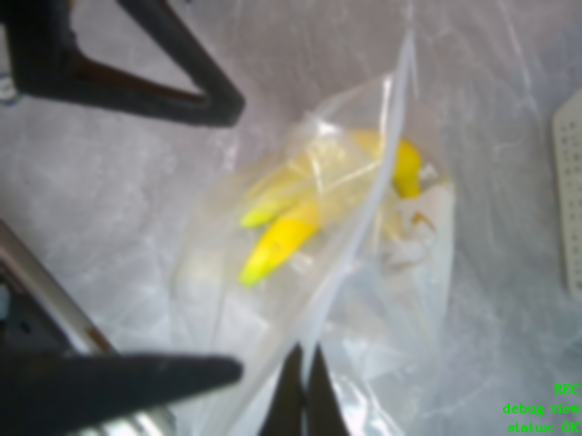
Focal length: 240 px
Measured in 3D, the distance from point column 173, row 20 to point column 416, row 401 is 32.9 cm.
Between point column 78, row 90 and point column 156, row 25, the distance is 4.0 cm.
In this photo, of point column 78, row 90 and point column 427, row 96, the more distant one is point column 427, row 96.
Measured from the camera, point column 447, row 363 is 24.5 cm away.
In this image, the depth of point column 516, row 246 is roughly 24.9 cm.
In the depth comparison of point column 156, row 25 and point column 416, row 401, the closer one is point column 156, row 25.
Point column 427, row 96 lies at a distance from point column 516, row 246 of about 18.3 cm.
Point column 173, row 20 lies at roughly 7.9 cm from the camera.
